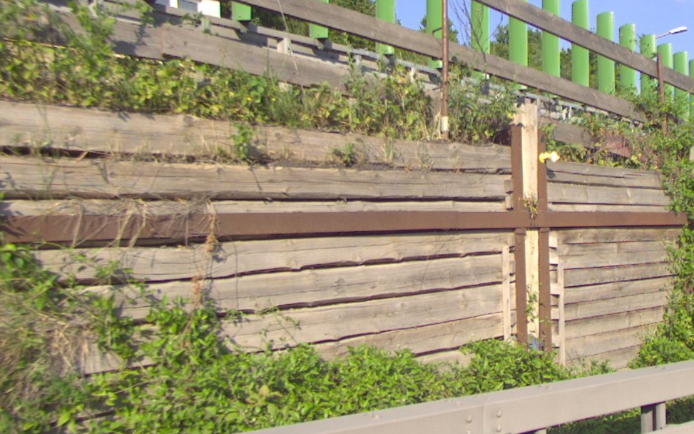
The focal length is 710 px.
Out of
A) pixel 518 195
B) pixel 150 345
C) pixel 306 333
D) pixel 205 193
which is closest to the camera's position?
pixel 150 345

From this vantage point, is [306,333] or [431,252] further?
[431,252]

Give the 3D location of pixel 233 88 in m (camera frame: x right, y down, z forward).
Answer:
(-0.57, -0.63, 3.77)

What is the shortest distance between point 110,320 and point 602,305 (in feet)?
11.6

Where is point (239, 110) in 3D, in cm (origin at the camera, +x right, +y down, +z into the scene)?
(-53, -51, 366)

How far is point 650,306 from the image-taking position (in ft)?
18.0

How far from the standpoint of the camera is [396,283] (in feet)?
13.0

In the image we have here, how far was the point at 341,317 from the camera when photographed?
3.73 meters

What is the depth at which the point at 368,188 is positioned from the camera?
3.88 m

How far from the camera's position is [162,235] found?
3.27 m

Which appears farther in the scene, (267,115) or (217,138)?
(267,115)

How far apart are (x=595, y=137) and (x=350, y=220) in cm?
267

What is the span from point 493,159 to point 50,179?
258cm

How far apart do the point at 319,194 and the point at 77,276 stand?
123cm

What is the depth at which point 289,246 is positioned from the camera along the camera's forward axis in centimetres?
360

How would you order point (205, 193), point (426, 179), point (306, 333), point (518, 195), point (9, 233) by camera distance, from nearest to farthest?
point (9, 233) → point (205, 193) → point (306, 333) → point (426, 179) → point (518, 195)

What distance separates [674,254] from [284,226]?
3.79 m

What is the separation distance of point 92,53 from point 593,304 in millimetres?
3648

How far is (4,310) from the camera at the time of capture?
2.86m

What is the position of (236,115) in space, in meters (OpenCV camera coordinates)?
(-0.54, -0.48, 3.63)

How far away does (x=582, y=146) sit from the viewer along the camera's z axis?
5.17 m

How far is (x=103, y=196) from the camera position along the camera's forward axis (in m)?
3.18

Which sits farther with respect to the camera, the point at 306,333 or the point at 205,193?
the point at 306,333
